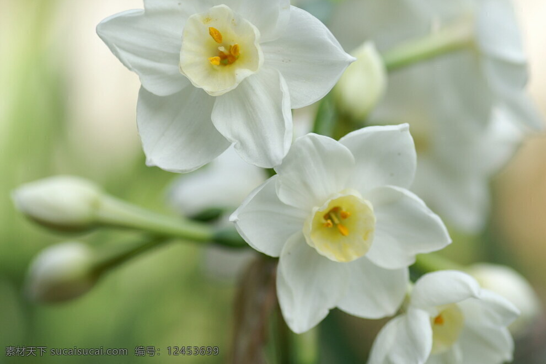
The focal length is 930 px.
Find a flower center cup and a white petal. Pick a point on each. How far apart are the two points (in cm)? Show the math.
Flower center cup: pixel (219, 49), depth ≈ 12.9 cm
White petal: pixel (306, 58), depth ≈ 12.6 cm
Offset across the image ≈ 1.2 cm
Depth offset = 12.9 - 12.6 = 0.3 cm
Distance = √(offset across the image² + depth offset²) = √(1.2² + 0.3²) = 1.2 cm
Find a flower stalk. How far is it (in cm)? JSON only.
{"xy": [429, 46], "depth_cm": 17.3}
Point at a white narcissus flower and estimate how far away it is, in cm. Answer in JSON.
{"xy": [220, 55], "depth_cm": 13.0}
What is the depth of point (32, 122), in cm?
23.5
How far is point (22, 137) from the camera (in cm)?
23.1
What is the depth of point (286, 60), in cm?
12.8
